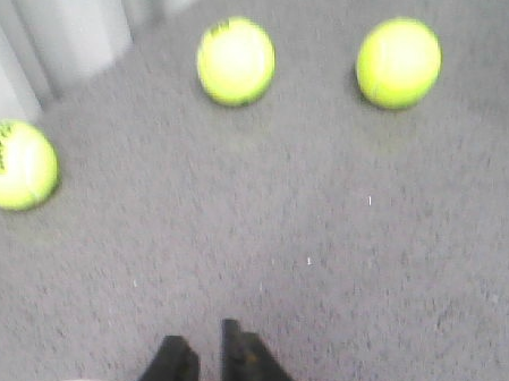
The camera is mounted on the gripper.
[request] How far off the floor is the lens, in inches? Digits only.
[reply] 15.0
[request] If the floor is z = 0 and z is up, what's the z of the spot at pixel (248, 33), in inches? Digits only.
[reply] 2.6
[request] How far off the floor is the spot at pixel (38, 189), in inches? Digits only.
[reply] 1.6
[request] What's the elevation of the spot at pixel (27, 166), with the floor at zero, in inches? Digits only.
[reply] 2.2
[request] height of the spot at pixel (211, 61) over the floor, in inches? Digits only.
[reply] 2.2
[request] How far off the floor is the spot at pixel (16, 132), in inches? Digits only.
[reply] 2.4
